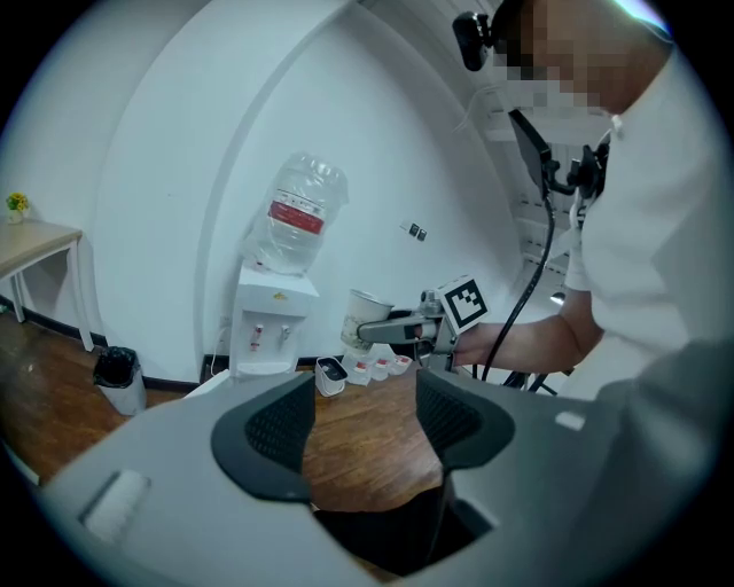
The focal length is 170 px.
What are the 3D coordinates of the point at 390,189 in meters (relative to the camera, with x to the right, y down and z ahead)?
(0.165, -0.730, 1.124)

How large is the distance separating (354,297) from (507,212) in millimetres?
3309

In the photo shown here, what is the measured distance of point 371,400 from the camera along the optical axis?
4.173 ft

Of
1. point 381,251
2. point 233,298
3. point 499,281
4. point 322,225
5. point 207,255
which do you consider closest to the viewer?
point 322,225

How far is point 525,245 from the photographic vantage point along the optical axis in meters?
3.328

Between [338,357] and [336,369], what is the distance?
9.67 inches

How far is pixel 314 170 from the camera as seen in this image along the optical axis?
48.9cm

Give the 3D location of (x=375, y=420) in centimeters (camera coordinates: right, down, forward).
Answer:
(6.1, 94.6, 110.3)

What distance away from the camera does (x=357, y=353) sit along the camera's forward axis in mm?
256

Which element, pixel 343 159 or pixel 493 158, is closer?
pixel 343 159

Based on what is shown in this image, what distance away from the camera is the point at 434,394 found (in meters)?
0.074

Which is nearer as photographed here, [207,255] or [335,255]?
[207,255]

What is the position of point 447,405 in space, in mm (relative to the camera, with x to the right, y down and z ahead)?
(35, 49, 64)

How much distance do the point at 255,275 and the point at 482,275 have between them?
2895mm

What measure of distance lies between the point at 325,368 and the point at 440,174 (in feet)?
6.156

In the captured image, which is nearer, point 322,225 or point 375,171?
point 322,225

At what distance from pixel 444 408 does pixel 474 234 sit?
2.370 meters

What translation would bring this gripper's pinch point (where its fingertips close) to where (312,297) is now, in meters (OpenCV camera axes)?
(-0.219, -0.032, 0.540)

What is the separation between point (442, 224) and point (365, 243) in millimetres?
867

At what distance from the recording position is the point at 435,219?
1.463 m

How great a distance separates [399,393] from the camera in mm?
1466

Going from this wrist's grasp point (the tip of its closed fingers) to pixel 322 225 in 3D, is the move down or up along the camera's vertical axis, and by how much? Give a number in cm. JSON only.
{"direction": "up", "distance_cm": 30.0}

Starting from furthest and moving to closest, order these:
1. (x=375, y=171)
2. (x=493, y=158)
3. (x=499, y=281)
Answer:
(x=499, y=281)
(x=493, y=158)
(x=375, y=171)

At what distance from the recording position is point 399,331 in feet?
0.732

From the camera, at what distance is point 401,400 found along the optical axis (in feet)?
4.550

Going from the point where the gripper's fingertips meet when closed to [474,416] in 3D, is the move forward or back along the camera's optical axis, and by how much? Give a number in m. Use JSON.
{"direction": "back", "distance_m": 0.061}

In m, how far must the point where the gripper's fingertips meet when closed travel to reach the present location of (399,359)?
1.708
